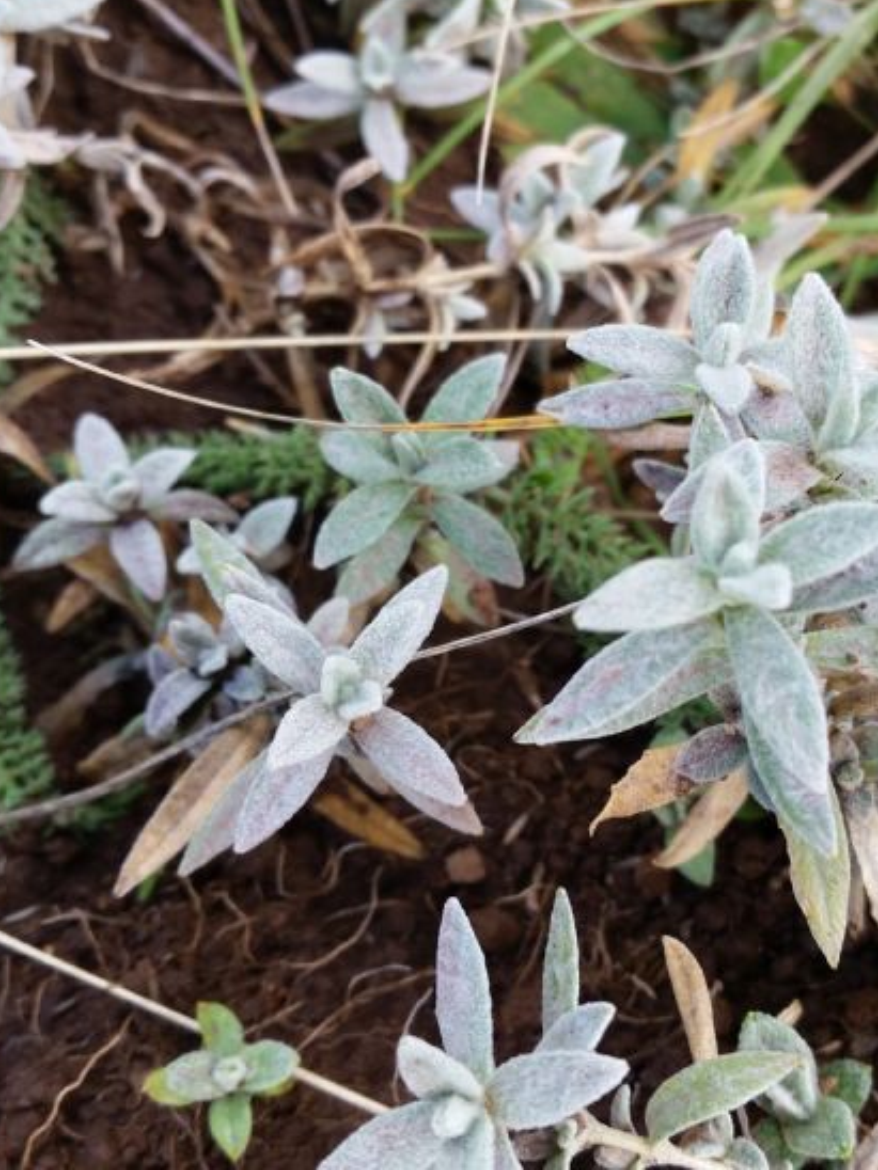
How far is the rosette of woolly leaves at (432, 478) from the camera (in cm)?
23.3
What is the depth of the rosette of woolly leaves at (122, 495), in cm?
23.9
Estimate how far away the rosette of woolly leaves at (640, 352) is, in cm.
20.6
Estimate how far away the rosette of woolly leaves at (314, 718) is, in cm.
20.0
